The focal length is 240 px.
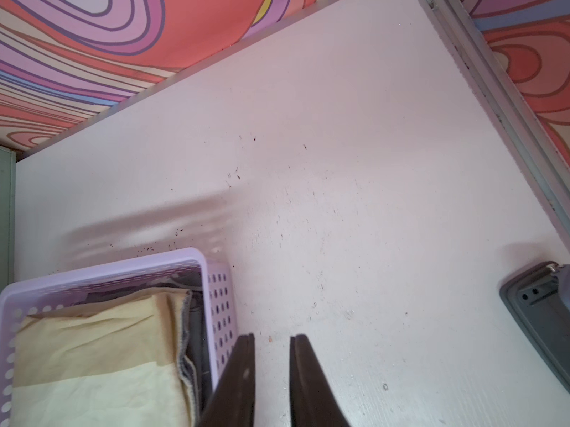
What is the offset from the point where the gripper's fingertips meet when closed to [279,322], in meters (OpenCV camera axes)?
(-0.005, 0.068, 0.184)

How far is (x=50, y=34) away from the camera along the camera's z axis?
0.319 m

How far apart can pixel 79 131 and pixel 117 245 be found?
0.228 meters

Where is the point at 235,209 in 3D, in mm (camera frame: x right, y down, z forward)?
(-66, -5, 319)

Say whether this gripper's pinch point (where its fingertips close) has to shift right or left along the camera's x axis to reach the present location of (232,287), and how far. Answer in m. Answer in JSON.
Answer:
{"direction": "left", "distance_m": 0.064}

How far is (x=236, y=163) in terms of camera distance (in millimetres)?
334

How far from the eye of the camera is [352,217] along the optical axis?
0.290m

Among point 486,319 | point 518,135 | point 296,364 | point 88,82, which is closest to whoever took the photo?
point 296,364

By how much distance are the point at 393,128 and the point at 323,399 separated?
1.017ft

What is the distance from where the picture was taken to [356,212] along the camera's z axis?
0.291 meters

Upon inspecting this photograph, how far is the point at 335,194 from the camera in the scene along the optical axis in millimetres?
300

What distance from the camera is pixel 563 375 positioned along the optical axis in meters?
0.220

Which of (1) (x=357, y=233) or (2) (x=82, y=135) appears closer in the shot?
(1) (x=357, y=233)

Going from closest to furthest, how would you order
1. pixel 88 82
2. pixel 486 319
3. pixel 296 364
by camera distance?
pixel 296 364, pixel 486 319, pixel 88 82

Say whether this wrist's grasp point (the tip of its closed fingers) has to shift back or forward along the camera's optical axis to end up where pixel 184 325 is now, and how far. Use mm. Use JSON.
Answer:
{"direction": "forward", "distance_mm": 149}

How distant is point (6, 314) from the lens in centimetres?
26.1

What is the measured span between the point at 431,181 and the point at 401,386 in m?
0.210

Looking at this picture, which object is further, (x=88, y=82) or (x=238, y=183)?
(x=88, y=82)

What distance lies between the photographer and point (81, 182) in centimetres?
37.7

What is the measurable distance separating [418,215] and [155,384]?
319mm

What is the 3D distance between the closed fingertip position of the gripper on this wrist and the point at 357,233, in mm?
211

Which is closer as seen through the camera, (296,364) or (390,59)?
(296,364)

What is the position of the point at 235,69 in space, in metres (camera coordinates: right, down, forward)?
(-0.078, -0.210, 0.372)

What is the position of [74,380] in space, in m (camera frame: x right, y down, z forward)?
(-0.214, 0.159, 0.239)

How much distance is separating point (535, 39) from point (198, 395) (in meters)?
0.539

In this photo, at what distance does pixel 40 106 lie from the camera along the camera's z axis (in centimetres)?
39.6

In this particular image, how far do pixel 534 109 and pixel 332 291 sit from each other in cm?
34.0
